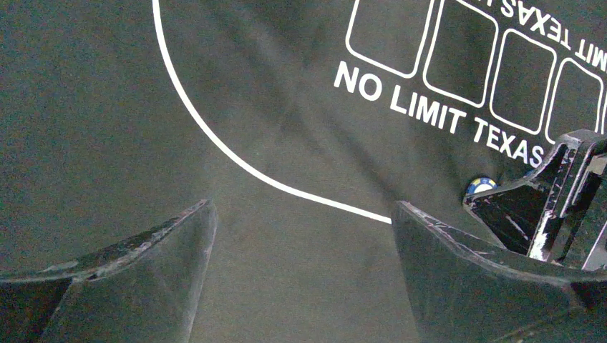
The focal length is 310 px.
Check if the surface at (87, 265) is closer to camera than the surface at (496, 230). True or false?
true

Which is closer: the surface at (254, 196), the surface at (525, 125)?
the surface at (254, 196)

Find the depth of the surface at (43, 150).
192 mm

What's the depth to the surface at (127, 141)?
206 mm

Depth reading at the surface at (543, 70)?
317 mm

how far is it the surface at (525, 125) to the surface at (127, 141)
359 mm

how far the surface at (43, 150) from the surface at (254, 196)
137 mm

